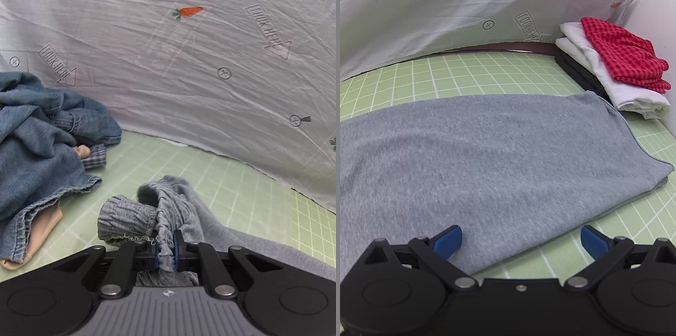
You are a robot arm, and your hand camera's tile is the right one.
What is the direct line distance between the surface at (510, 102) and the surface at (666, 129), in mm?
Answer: 478
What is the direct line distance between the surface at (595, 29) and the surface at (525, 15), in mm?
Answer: 181
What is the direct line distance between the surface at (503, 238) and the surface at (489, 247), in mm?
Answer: 14
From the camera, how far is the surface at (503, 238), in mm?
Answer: 152
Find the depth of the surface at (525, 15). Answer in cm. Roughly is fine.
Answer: 37
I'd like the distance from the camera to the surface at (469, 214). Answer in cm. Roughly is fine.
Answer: 16
